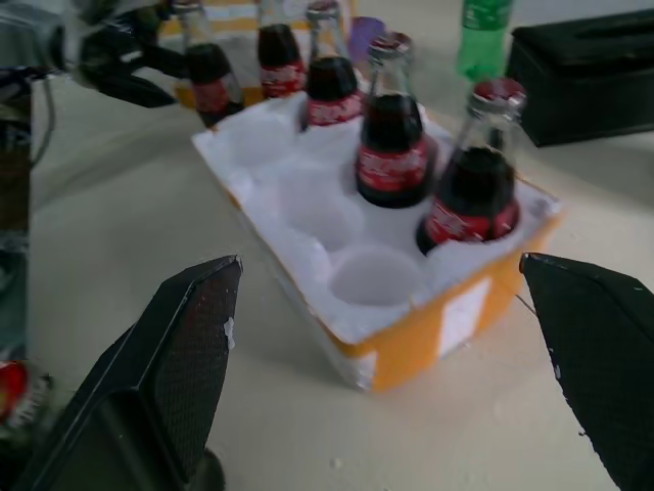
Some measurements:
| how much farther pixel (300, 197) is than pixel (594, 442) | 26 cm. |
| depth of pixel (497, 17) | 51 cm. |
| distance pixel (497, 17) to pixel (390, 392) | 48 cm. |
